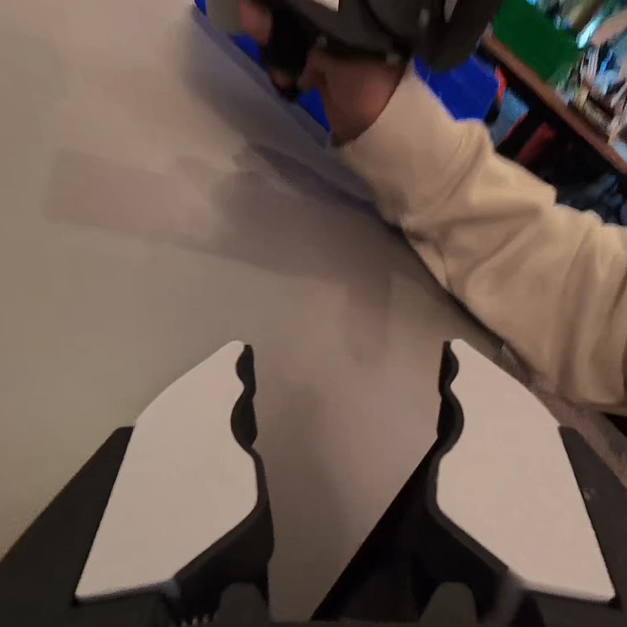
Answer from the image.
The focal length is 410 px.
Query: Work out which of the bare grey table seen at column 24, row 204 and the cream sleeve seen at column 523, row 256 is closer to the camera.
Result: bare grey table
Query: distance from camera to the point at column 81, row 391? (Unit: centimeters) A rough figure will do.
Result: 17
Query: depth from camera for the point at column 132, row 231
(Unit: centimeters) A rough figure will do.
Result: 24
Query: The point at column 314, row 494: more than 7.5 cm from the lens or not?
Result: yes
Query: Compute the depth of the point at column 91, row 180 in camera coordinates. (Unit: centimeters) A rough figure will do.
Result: 25
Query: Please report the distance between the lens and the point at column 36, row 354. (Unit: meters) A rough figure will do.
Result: 0.17
